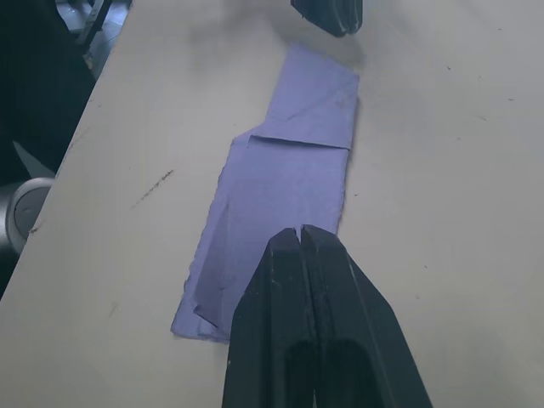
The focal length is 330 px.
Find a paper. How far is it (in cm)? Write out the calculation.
Position in the image: (282, 178)
Edge pixels: (218, 183), (338, 222)
Size in pixels = √((338 − 218)² + (222 − 183)²) = 126 px
True size ≈ 4.7 cm
Depth = focal length × true size / size in pixels = 330 × 4.7 / 126 = 12.3 cm
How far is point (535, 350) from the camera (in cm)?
9.2
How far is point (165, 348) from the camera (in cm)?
9.7
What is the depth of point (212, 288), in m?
0.10
